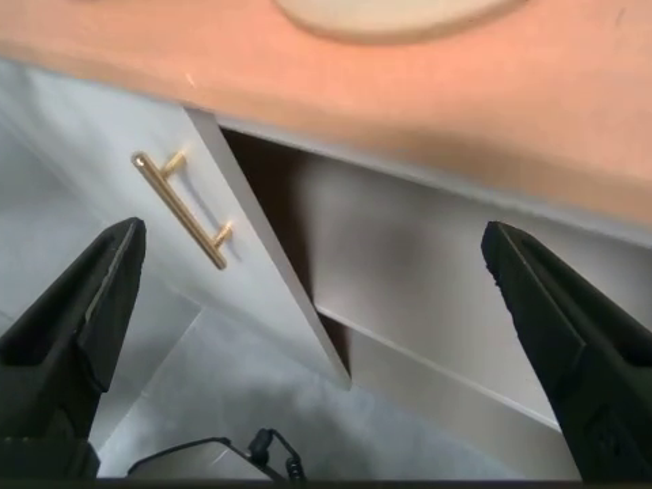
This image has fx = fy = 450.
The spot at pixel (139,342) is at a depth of 0.97m.
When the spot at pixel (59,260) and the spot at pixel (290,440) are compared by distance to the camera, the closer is the spot at pixel (59,260).
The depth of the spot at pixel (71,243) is 0.74m.
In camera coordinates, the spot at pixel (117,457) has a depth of 1.00m.
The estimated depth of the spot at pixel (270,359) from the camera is 0.97m.
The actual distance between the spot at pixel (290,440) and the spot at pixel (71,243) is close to 0.56m.
